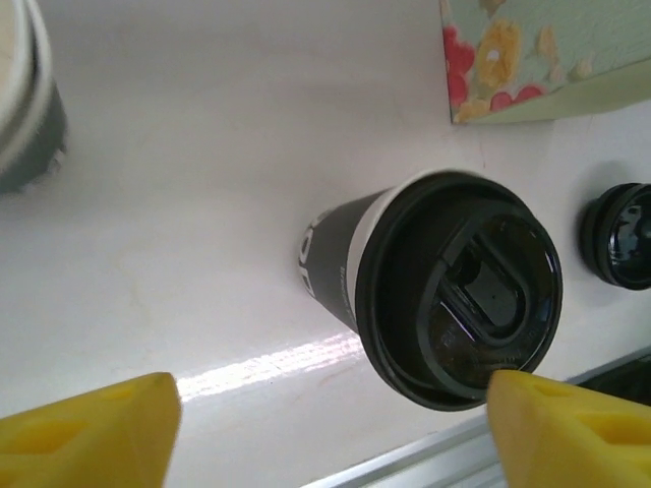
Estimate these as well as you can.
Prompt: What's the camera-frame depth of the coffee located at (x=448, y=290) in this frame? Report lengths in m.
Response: Approx. 0.132 metres.

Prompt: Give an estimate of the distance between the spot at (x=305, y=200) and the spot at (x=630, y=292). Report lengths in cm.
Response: Approx. 34.2 centimetres.

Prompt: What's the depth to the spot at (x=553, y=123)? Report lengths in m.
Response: Approx. 0.330 metres.

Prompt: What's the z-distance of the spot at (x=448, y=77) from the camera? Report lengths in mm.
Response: Approx. 284 millimetres.

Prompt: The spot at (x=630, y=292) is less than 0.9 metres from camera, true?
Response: Yep.

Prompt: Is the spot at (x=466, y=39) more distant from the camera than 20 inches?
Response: Nope.

